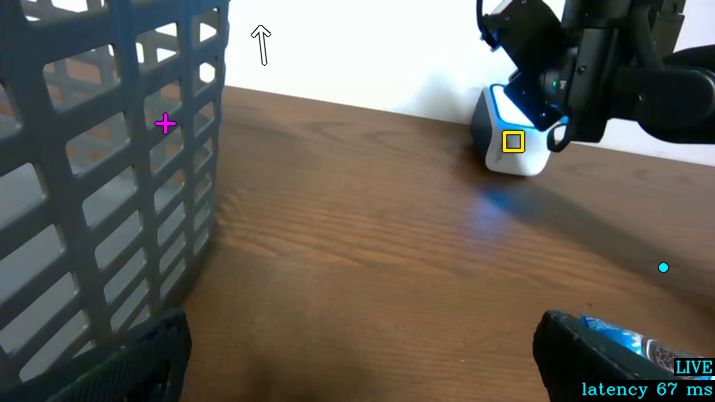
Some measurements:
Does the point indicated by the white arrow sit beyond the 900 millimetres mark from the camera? No
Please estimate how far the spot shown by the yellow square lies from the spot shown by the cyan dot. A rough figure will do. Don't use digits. Two hundred seventeen millimetres
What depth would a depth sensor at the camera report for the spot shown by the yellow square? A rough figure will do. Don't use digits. Four hundred sixty-nine millimetres
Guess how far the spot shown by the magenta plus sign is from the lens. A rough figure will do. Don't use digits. One hundred fifty-four millimetres
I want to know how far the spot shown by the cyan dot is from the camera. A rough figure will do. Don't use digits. Three hundred ninety-nine millimetres
